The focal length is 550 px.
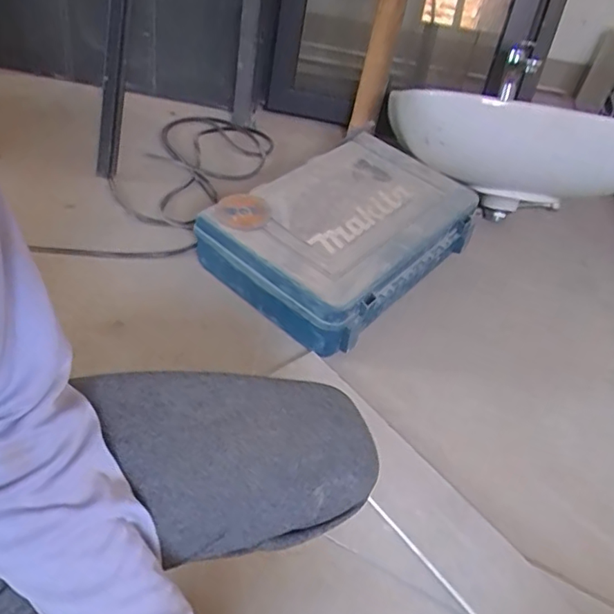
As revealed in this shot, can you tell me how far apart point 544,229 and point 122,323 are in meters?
0.829

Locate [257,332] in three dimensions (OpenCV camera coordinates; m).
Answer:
(-0.076, 0.040, 0.845)

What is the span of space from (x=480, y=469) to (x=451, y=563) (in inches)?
5.61

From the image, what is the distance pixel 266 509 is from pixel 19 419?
18.0 centimetres

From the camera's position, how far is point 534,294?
3.447ft

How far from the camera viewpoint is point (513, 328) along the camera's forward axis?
1.017 metres

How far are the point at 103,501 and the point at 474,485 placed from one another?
1.754 ft

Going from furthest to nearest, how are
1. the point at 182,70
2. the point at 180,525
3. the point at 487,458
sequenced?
1. the point at 182,70
2. the point at 487,458
3. the point at 180,525

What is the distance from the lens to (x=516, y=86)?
110.3 centimetres

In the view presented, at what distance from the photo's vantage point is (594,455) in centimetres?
77.4

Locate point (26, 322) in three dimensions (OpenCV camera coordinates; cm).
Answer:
(-15.6, 0.9, 30.4)

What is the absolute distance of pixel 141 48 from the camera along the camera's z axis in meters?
1.147

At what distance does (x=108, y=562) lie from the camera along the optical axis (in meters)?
0.326

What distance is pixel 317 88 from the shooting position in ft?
4.221

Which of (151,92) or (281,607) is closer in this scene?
(281,607)

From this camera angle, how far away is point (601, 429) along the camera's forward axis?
82.8 centimetres

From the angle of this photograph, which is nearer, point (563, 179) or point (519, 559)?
point (519, 559)

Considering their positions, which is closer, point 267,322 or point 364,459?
point 364,459

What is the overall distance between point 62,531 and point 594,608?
59.0 centimetres

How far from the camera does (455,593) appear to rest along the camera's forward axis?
616 mm

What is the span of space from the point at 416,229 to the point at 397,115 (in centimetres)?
28.6

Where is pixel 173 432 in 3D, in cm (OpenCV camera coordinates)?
(-9.6, 9.1, 39.4)

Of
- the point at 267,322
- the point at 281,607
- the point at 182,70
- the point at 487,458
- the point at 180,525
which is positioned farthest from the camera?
the point at 182,70
